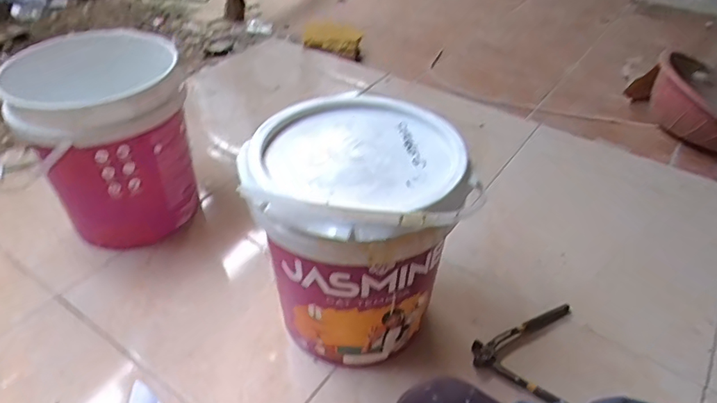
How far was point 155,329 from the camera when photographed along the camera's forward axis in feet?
2.82

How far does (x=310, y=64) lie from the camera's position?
6.185 feet

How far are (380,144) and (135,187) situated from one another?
47.6 centimetres

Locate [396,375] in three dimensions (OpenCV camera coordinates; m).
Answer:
(0.061, 0.278, 0.813)

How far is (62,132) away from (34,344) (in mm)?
346

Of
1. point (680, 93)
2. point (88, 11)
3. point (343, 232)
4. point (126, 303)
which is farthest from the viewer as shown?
point (88, 11)

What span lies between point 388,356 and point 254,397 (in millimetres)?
217

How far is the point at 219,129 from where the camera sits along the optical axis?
5.228 feet

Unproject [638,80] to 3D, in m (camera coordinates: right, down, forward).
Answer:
(0.915, -0.396, 1.659)

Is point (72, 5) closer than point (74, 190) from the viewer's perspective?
No

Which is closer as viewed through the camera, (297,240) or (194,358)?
(297,240)

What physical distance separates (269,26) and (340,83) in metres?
0.61

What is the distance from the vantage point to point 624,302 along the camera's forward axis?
949mm

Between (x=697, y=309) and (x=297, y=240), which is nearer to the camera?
(x=297, y=240)

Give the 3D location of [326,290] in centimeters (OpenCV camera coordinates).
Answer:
(-4.3, 12.1, 68.9)

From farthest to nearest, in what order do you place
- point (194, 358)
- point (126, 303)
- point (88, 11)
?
point (88, 11), point (126, 303), point (194, 358)

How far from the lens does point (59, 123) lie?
81.0 cm

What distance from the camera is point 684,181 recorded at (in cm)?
119.3

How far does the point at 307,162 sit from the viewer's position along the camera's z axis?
2.294ft

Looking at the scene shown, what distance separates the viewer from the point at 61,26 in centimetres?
183.7

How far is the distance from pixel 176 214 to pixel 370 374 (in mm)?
501

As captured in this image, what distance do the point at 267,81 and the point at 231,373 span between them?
1.43m

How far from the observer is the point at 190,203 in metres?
1.05
